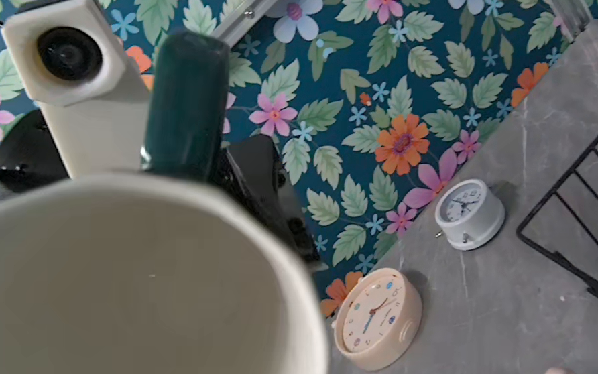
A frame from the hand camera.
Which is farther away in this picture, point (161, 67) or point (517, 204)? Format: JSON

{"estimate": "point (517, 204)"}

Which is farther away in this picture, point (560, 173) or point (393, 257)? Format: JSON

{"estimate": "point (393, 257)"}

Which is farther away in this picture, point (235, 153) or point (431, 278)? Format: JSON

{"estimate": "point (431, 278)"}

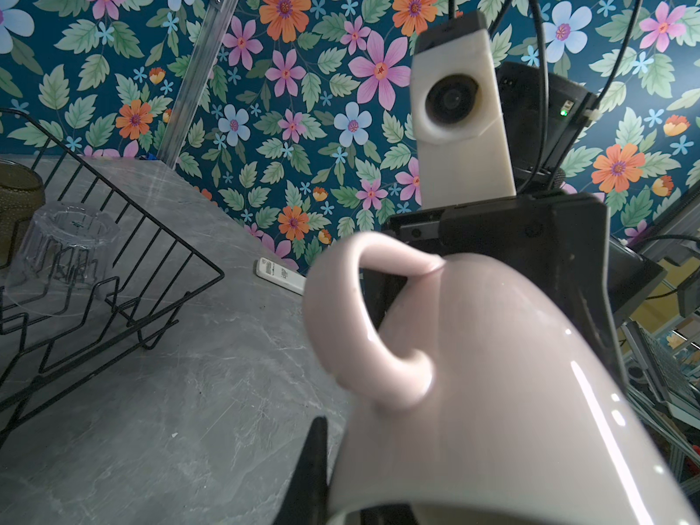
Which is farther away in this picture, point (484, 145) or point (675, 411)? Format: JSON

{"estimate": "point (675, 411)"}

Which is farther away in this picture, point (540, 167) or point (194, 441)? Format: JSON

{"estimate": "point (194, 441)"}

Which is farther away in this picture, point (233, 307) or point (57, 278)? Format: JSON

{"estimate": "point (233, 307)"}

